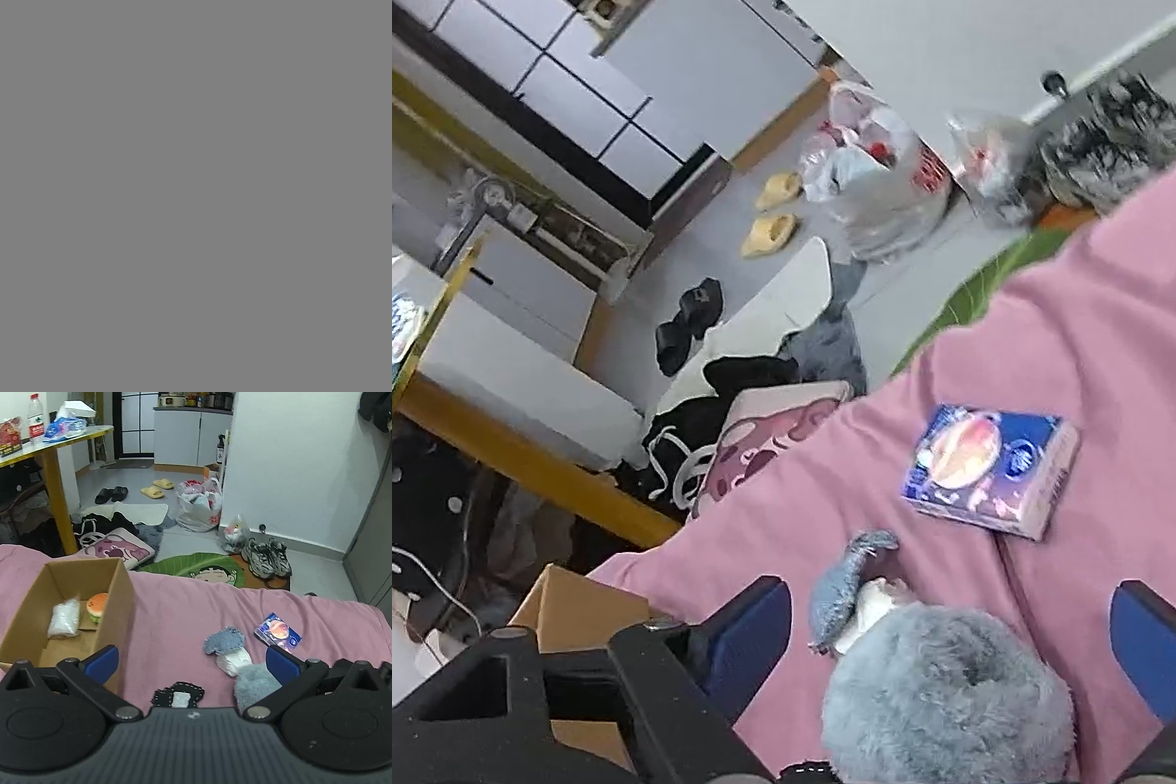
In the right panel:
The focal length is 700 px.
the box located at (579, 620) camera range = 15 inches
the fluffy toy located at (947, 704) depth (from camera) = 7 inches
pixel (682, 79) depth value = 86 inches
further back: pixel (643, 228) or the tissue pack located at (990, 468) = Pixel (643, 228)
